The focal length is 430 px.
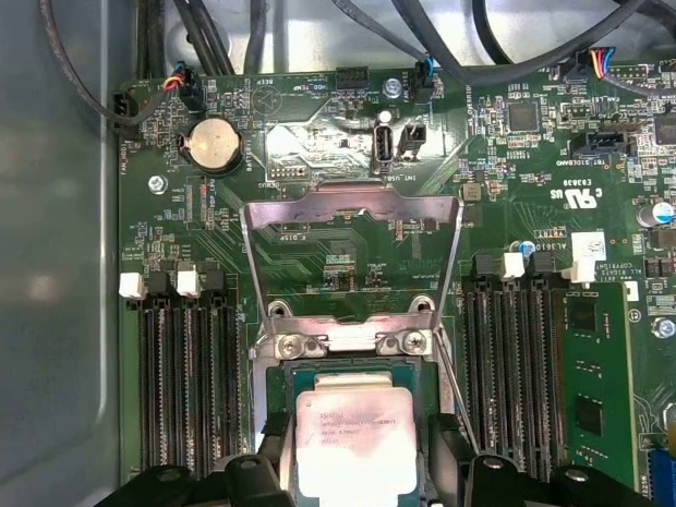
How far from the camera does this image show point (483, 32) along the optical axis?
18.2cm

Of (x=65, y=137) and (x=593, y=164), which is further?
(x=593, y=164)

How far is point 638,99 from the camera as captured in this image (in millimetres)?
174

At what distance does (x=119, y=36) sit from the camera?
178 mm

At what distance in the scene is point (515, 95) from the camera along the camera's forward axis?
0.572ft

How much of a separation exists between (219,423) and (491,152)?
0.149m

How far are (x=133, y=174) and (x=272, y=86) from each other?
6.6 centimetres

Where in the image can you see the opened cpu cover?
(353, 207)

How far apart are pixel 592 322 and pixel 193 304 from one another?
0.463 feet

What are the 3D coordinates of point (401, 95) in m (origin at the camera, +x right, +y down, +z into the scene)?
(0.026, -0.063, 0.174)

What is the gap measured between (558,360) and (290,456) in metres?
0.103

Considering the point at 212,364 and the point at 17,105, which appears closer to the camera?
the point at 17,105

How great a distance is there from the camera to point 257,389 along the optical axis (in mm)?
162

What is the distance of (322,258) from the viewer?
0.553 ft

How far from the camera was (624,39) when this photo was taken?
0.186 meters

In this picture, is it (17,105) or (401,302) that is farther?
(401,302)

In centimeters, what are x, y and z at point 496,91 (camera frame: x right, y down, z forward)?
(6.4, -6.5, 17.4)

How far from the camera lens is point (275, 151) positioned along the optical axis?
17.2 cm
